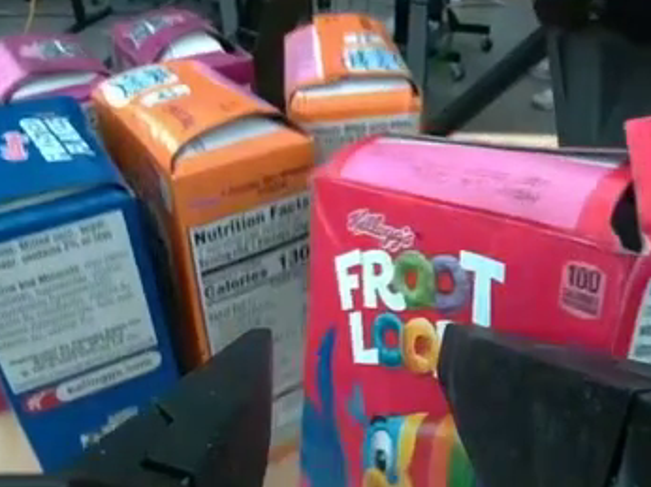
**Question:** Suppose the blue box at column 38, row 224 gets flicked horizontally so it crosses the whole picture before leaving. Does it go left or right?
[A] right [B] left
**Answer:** A

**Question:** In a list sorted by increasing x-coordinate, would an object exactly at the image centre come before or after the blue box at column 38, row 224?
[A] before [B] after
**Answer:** B

